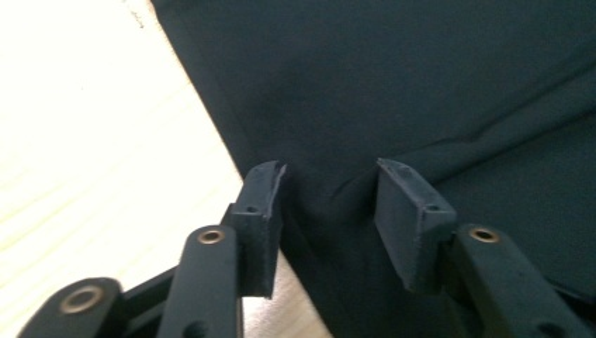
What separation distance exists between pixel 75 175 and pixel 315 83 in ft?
0.37

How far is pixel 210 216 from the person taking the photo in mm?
120

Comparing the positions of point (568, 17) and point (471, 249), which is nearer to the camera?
point (471, 249)

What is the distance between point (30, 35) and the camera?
17.1 cm

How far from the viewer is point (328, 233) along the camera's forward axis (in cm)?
9.7

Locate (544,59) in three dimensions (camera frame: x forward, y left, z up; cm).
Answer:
(13.5, -11.0, 4.9)

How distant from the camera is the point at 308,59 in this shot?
0.14 metres

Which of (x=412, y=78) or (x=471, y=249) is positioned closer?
(x=471, y=249)

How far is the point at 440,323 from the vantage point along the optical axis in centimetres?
8.8

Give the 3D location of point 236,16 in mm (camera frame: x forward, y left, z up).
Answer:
(160, 32, 81)

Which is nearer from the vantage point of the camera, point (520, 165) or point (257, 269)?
point (257, 269)

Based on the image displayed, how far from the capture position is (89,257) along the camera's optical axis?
118 millimetres

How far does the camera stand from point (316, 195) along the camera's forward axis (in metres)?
0.10

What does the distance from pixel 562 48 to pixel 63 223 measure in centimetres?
23.0

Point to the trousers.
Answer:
[422, 69]

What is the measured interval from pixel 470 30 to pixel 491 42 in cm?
1.2

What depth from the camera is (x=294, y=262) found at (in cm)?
9.6
